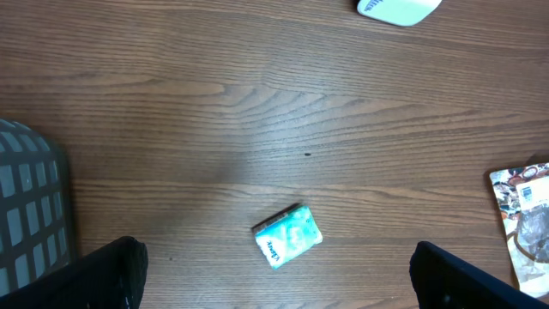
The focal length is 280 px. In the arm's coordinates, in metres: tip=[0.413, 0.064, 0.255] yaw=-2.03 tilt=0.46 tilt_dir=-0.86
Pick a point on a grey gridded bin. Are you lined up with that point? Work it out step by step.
Grey gridded bin: at (25, 206)
Spot straight below the gripper: (236, 173)
Offset right in the image ≈ -0.173 m
Offset up in the image ≈ -0.014 m
Image right, in the arm's axes = (cos(yaw), sin(yaw)) = (cos(-2.03), sin(-2.03)) = (-0.443, -0.896)
Image up, in the arm's axes = (-sin(yaw), cos(yaw)) = (0.896, -0.443)
Move = offset right · image right + offset up · image up = -0.173 · (-0.443, -0.896) + (-0.014) · (0.896, -0.443) = (0.064, 0.161) m
Target = tip + move = (0.413, 0.064) + (0.064, 0.161) = (0.477, 0.225) m
Length of the move = √(0.064² + 0.161²) = 0.173 m
Lined up (within 0.02 m)? 0.173 ≥ 0.02, so no
